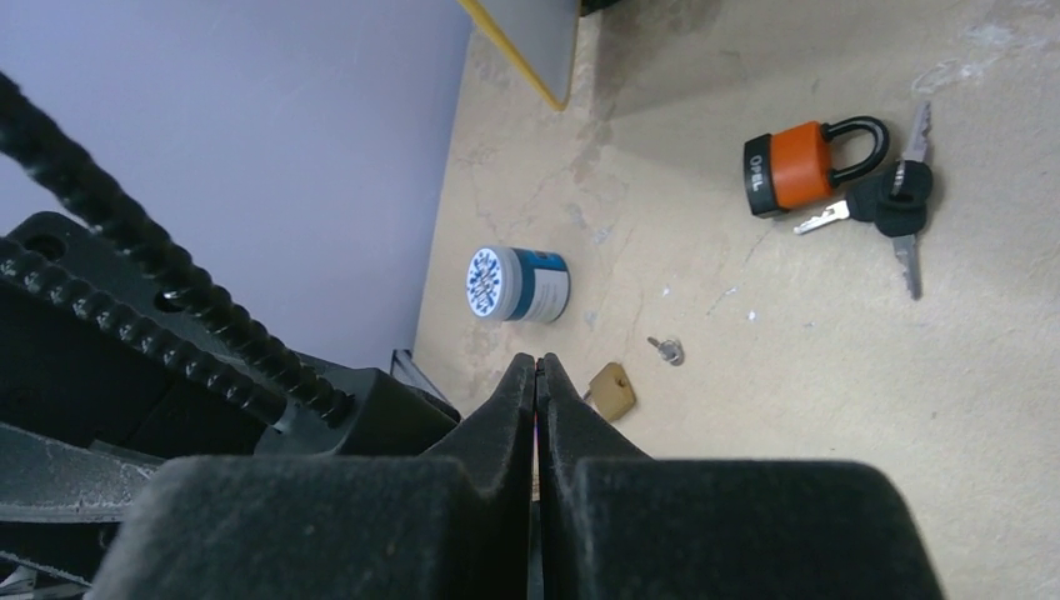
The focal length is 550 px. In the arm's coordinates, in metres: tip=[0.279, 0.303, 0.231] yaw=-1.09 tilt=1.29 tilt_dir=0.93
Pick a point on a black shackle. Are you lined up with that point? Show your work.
Black shackle: pixel (885, 136)
Spot straight below the gripper: (895, 376)
Gap right in the image ≈ 0.012 m
Gap up in the image ≈ 0.118 m
Image right, in the arm's axes = (cos(yaw), sin(yaw)) = (cos(-1.09), sin(-1.09)) = (0.462, -0.887)
Image up, in the arm's axes = (-sin(yaw), cos(yaw)) = (0.887, 0.462)
Move = gap right × image right + gap up × image up = 0.012 × (0.462, -0.887) + 0.118 × (0.887, 0.462) = (0.110, 0.044) m
Target = tip + move = (0.279, 0.303) + (0.110, 0.044) = (0.389, 0.347) m
Distance to move = √(0.110² + 0.044²) = 0.118 m
Lined up (within 0.02 m)? 0.118 ≥ 0.02, so no
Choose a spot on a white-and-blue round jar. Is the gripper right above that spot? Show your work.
White-and-blue round jar: pixel (516, 284)
Spot straight below the gripper: (895, 376)
Gap right in the image ≈ -0.249 m
Gap up in the image ≈ 0.080 m
Image right, in the arm's axes = (cos(yaw), sin(yaw)) = (cos(-1.09), sin(-1.09)) = (0.462, -0.887)
Image up, in the arm's axes = (-sin(yaw), cos(yaw)) = (0.887, 0.462)
Move = gap right × image right + gap up × image up = -0.249 × (0.462, -0.887) + 0.080 × (0.887, 0.462) = (-0.044, 0.258) m
Target = tip + move = (0.279, 0.303) + (-0.044, 0.258) = (0.235, 0.561) m
Distance to move = √((-0.044)² + 0.258²) = 0.262 m
Lined up (within 0.02 m)? 0.262 ≥ 0.02, so no
